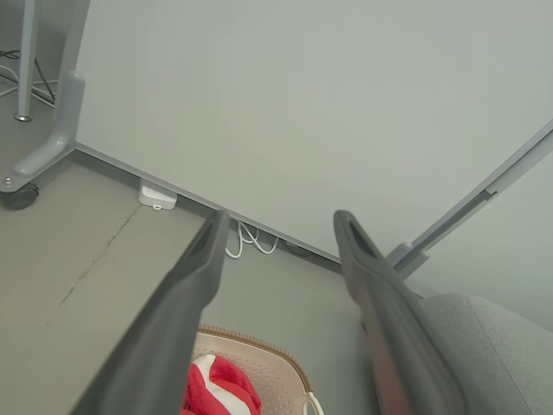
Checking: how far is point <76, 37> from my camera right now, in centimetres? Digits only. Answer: 54.5
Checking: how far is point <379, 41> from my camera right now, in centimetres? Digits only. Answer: 52.8
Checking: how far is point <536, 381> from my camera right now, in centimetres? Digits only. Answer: 42.6
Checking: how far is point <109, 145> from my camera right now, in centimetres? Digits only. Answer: 68.7
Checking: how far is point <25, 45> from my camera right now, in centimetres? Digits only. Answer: 64.6
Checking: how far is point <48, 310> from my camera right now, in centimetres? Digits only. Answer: 48.7
